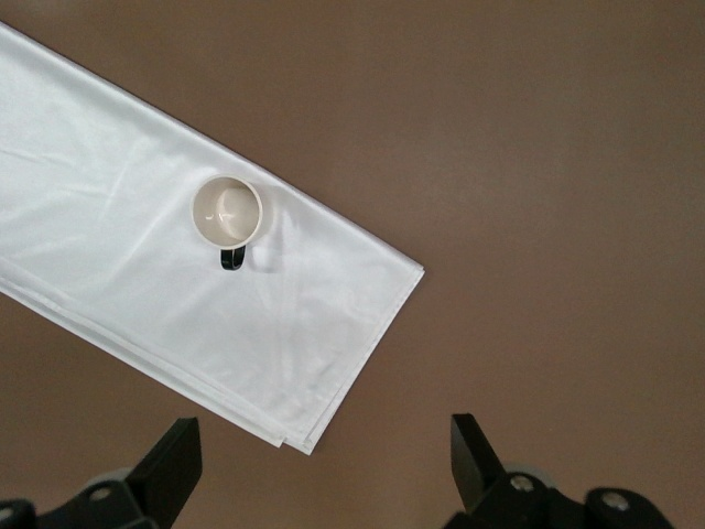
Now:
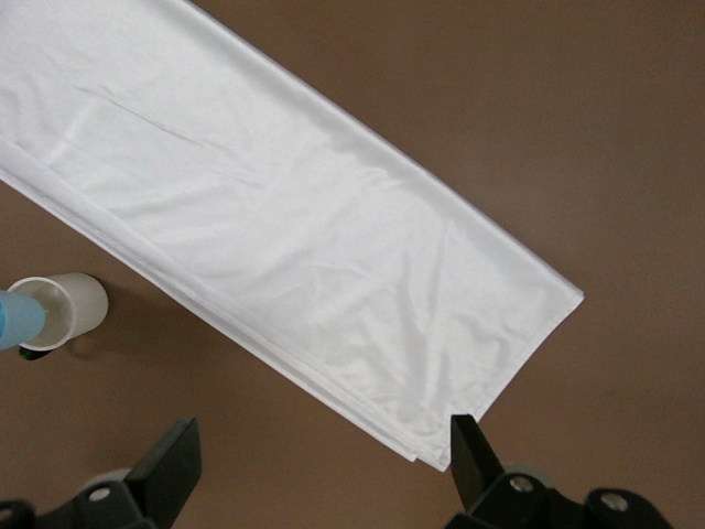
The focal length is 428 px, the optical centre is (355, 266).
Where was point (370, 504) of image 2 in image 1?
[247, 491]
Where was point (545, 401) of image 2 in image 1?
[404, 379]
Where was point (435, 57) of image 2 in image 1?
[249, 51]
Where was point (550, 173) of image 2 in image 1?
[377, 151]
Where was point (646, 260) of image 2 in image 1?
[487, 228]
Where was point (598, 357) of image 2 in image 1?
[451, 330]
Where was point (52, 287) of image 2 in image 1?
out of view
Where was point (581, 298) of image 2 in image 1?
[421, 272]
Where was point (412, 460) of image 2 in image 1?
[278, 445]
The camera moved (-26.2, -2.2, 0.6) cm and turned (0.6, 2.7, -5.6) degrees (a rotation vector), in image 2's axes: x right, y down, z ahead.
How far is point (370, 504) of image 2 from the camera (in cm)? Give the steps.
Match in image 1: (247, 491)
Lens distortion: small
Corrected for the turn = (247, 491) rotated by (-0.6, -2.7, 5.6) degrees = (202, 487)
Disparity in x = 202 - 370 = -168 px
Pixels from centre = 202 - 355 = -153 px
Depth = (focal length * move right - pixels from centre * move ahead) / disparity = (428 * (-26.2) - (-153) * 0.6) / (-168) = (-11213.6 - (-91.8)) / (-168) = -11121.8 / (-168) = 66.2 cm
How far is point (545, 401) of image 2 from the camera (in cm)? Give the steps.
Match in image 1: (404, 379)
Lens distortion: small
Corrected for the turn = (404, 379) rotated by (-0.6, -2.7, 5.6) degrees = (372, 387)
Disparity in x = 372 - 545 = -173 px
Pixels from centre = 372 - 355 = 17 px
Depth = (focal length * move right - pixels from centre * move ahead) / disparity = (428 * (-26.2) - 17 * 0.6) / (-173) = (-11213.6 - 10.2) / (-173) = -11223.8 / (-173) = 64.9 cm
